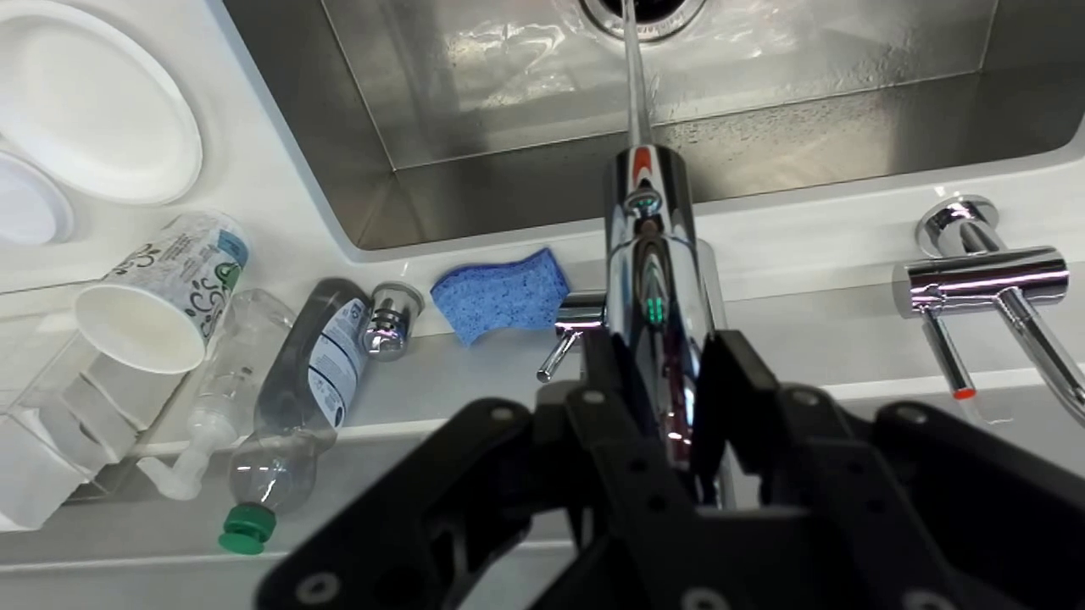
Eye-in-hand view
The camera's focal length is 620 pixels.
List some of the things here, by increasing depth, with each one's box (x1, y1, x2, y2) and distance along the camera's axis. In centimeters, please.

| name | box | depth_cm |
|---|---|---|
| chrome faucet | [604, 0, 715, 502] | 17.4 |
| clear bottle green cap | [218, 504, 276, 555] | 40.1 |
| chrome faucet | [893, 196, 1085, 426] | 41.6 |
| white plate | [0, 0, 203, 205] | 44.2 |
| paper cup | [74, 212, 248, 374] | 44.7 |
| clear plastic container | [0, 284, 136, 531] | 48.3 |
| white plate | [0, 152, 74, 245] | 50.0 |
| blue sponge | [431, 248, 570, 346] | 52.2 |
| stainless steel sink | [225, 0, 1085, 250] | 63.9 |

